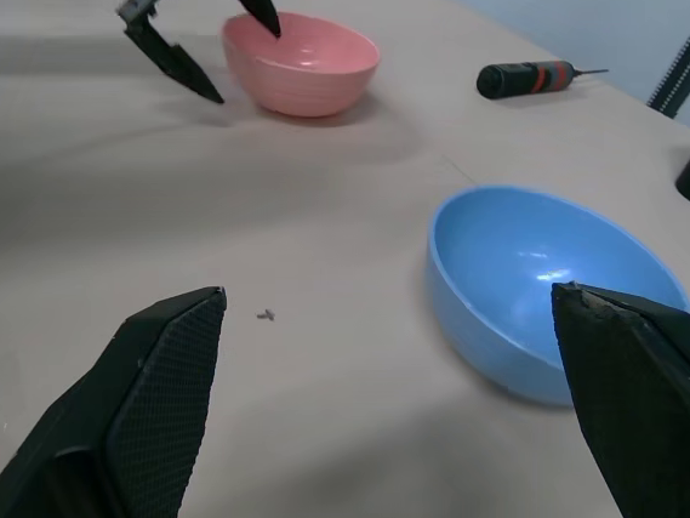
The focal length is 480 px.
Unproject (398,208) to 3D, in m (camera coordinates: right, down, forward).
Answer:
(0.038, -0.036, 0.340)

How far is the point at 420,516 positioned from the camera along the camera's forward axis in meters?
0.188

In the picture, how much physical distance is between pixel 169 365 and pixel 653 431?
0.071 meters

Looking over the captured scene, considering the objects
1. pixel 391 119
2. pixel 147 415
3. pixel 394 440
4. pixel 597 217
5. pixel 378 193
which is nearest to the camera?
pixel 147 415

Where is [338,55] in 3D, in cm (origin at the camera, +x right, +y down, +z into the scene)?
(-0.6, -18.8, 43.5)

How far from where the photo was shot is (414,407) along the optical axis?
8.81 inches

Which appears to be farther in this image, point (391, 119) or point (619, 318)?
point (391, 119)

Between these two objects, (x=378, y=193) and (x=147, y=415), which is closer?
(x=147, y=415)

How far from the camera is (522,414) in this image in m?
0.231

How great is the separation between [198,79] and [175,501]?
0.325 m

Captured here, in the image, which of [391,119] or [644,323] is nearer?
[644,323]

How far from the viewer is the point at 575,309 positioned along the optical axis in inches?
3.60

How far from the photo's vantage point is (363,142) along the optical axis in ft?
1.306

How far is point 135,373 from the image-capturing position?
0.215 ft

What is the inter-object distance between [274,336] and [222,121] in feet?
0.695

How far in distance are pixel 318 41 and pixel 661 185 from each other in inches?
14.05

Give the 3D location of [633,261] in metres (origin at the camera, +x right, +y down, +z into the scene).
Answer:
(0.161, 0.001, 0.265)

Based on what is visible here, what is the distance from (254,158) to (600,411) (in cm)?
30.8

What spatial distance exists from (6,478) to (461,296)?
0.175m

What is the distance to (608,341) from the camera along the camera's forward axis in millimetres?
79

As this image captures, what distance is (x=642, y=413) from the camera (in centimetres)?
7.0

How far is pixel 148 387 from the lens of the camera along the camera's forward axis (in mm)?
66

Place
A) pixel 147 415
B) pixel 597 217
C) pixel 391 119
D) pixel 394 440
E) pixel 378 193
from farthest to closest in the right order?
pixel 391 119, pixel 378 193, pixel 597 217, pixel 394 440, pixel 147 415
